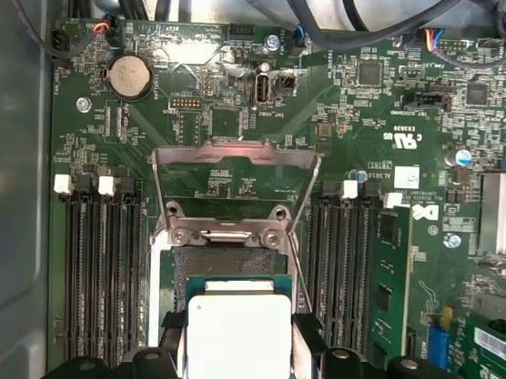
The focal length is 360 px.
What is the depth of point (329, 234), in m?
0.187
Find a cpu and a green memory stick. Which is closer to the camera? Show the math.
Cpu: pixel (240, 344), depth ≈ 14.2 cm
Green memory stick: pixel (388, 276), depth ≈ 17.2 cm
Compare the depths: 14.2 < 17.2
Closer to the camera: cpu
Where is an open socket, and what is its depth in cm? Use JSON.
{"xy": [233, 262], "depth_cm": 18.3}
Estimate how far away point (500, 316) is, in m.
0.155
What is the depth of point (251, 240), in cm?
18.5
